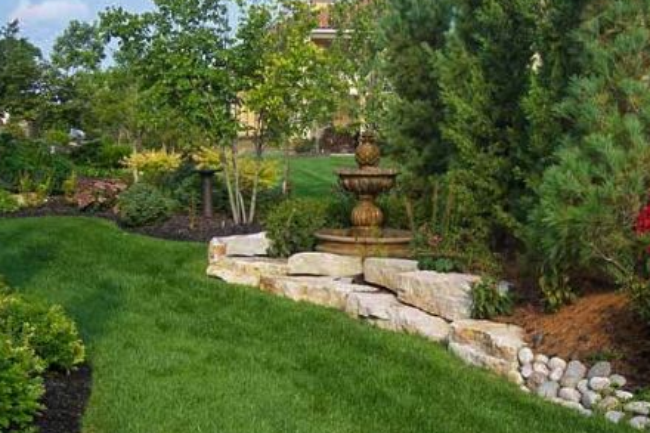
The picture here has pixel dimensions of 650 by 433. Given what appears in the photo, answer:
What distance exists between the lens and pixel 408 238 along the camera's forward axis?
9.85 meters

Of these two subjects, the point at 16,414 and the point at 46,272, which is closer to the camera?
the point at 16,414

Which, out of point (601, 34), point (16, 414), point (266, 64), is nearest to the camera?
point (16, 414)

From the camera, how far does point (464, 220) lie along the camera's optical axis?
9.05 metres

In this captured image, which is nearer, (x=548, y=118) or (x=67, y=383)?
(x=67, y=383)

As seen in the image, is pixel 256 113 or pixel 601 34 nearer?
pixel 601 34

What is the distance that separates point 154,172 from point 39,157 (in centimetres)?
437

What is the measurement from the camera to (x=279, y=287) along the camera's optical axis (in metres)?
9.82

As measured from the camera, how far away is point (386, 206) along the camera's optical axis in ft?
36.0

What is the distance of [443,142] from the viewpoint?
1056 cm

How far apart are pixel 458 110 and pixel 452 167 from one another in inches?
28.0

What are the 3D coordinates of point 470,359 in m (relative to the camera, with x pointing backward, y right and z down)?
(-7.18, 1.10, 1.08)

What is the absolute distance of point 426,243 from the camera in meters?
9.12

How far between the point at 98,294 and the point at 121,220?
496 cm

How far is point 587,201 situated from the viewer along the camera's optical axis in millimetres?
6977

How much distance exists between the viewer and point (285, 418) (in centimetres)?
588

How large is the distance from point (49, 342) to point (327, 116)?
26.3 feet

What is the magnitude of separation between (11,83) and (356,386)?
21.4 meters

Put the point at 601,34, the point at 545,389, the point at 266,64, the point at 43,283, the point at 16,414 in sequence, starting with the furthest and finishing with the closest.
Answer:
the point at 266,64 → the point at 43,283 → the point at 601,34 → the point at 545,389 → the point at 16,414

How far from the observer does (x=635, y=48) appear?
7280 mm

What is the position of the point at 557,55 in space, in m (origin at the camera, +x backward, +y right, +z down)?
(-8.01, 1.97, -1.36)

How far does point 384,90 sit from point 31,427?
39.0ft

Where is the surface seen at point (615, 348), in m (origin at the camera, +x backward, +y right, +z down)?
(-6.51, 1.99, 0.90)
